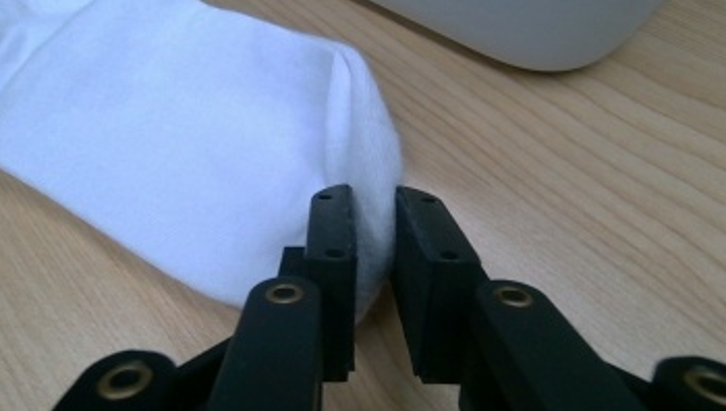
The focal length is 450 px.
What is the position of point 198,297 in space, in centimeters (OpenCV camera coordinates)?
(-3.7, 2.1, 9.9)

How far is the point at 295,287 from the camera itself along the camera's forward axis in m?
0.068

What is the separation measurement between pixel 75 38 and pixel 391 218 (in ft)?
0.413

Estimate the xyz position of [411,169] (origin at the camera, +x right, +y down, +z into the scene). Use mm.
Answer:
(14, -10, 130)

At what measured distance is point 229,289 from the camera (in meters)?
0.094

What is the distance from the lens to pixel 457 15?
0.464 feet

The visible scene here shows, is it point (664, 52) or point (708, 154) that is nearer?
point (708, 154)

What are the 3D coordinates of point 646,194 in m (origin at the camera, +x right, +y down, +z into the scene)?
(0.076, -0.003, 0.126)

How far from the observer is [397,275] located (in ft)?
0.301

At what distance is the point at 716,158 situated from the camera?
131mm

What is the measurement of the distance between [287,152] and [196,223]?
29 millimetres

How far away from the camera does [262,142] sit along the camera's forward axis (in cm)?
11.8

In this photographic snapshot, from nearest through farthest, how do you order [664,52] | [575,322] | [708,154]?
[575,322]
[708,154]
[664,52]

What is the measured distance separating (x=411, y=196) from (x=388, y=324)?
0.089ft

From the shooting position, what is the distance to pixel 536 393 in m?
0.052

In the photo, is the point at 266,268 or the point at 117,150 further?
the point at 117,150

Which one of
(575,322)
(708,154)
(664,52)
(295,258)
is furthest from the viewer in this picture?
(664,52)

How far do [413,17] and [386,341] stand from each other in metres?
0.108

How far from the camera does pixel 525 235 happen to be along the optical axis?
12.0cm

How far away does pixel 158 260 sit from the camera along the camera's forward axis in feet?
0.329

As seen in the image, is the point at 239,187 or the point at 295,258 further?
the point at 239,187

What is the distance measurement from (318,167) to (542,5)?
7.5 centimetres
